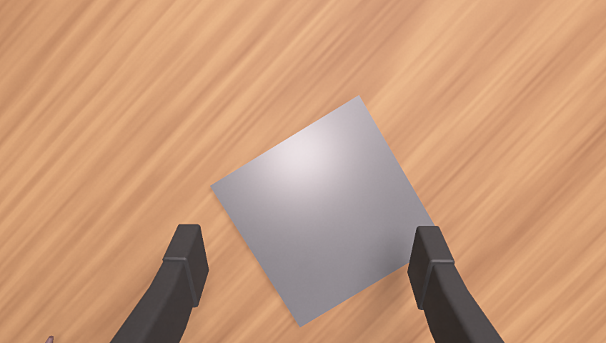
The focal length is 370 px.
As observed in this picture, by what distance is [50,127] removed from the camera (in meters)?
0.15

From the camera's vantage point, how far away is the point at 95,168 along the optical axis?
0.15 meters

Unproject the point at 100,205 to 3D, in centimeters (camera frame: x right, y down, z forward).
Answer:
(-8.6, 1.4, 15.6)

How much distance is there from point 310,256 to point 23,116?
5.24 inches

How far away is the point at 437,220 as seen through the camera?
0.16 m

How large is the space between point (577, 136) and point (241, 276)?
0.518 ft

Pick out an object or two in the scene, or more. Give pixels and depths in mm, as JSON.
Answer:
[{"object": "tile", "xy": [325, 211], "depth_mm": 157}]

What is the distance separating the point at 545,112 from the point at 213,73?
0.14 m

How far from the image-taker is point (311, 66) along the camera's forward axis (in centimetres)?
15.4

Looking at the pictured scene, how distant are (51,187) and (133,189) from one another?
0.03m

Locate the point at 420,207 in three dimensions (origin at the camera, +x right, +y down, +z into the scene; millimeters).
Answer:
(51, 16, 158)

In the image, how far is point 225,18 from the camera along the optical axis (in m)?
0.15

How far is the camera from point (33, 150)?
15.4 cm

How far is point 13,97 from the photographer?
0.498 ft

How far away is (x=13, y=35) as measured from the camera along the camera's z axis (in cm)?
15.0
